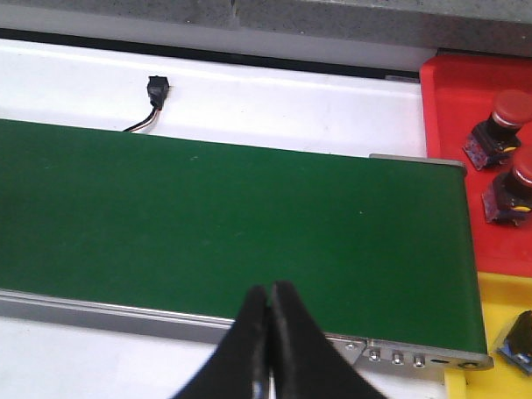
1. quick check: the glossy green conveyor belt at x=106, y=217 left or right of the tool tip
left
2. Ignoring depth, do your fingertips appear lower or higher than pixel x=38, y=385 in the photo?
higher
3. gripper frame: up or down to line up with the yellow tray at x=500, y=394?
down
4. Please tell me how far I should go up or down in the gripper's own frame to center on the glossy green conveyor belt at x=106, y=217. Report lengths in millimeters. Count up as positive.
-55
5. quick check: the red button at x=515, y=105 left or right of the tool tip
right
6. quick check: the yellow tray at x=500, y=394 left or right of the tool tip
right
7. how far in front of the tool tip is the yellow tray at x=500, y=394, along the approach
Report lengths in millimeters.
157
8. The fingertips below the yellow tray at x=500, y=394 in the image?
no
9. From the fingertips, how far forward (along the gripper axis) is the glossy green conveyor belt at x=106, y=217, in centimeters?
20
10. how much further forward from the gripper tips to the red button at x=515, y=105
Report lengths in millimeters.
282
